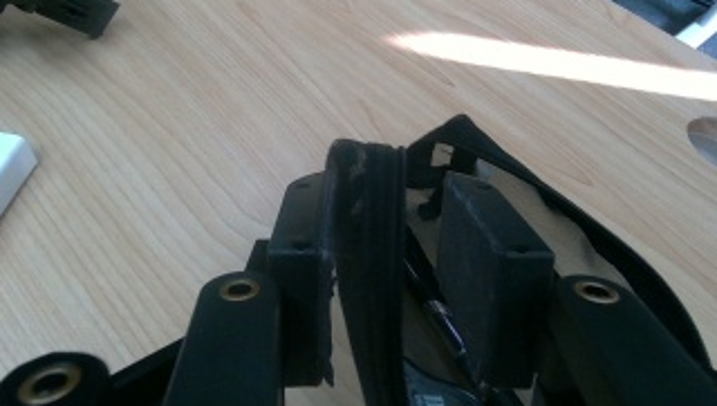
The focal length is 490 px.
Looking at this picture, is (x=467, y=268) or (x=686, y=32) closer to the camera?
(x=467, y=268)

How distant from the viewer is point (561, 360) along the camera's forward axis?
71mm

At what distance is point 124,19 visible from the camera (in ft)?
0.969

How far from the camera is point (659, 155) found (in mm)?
294

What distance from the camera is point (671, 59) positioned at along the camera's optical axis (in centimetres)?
35.5

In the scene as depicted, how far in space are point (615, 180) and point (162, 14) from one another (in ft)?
0.955

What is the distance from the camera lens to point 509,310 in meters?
0.078

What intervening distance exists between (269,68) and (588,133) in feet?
0.640

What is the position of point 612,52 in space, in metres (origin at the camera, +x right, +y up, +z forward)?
(0.181, 0.107, 0.350)

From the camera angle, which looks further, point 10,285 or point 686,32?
point 686,32

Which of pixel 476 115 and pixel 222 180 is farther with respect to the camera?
pixel 476 115

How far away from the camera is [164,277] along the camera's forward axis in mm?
204

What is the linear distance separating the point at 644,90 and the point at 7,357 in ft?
1.244

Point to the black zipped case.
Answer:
(393,261)

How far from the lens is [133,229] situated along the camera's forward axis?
0.214 meters

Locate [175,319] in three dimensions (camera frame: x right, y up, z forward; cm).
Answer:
(-7.4, -4.7, 19.5)

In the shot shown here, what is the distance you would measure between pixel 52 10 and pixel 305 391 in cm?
23.4

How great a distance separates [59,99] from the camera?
0.823ft
